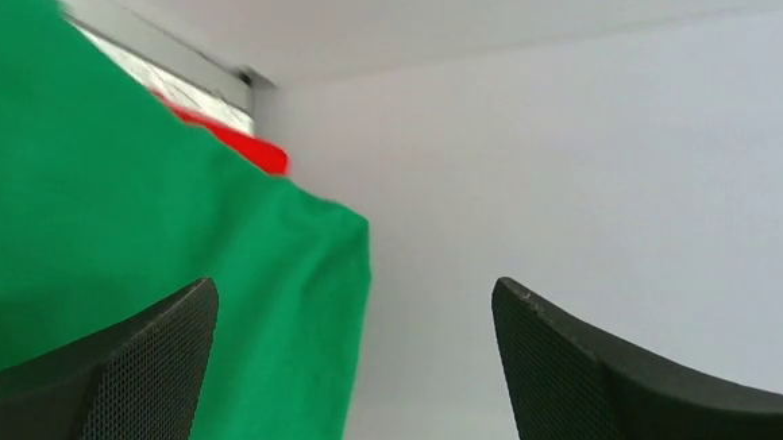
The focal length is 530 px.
Estimate the distance from the fingertips to the green fabric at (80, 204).
=> 90 mm
